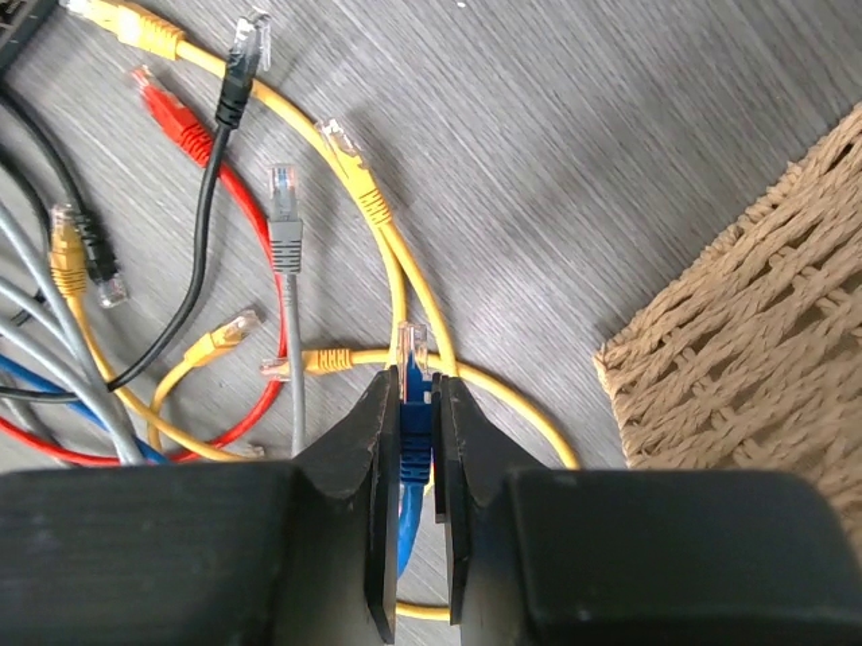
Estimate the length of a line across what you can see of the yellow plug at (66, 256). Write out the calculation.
Physical size: about 4.5 cm
Opposite edges: (63, 204), (70, 297)
Size in pixels = sqrt((70 - 63)^2 + (297 - 204)^2) = 93 px
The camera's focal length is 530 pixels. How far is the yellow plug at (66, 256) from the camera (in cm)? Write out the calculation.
Distance from the camera = focal length * physical size / size in pixels = 530 * 4.5 / 93 = 25.6 cm
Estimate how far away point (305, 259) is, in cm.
24.3
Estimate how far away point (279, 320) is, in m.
0.259
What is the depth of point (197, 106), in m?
0.223
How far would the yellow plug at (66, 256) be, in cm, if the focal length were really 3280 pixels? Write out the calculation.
Distance from the camera = focal length * physical size / size in pixels = 3280 * 4.5 / 93 = 158.7 cm
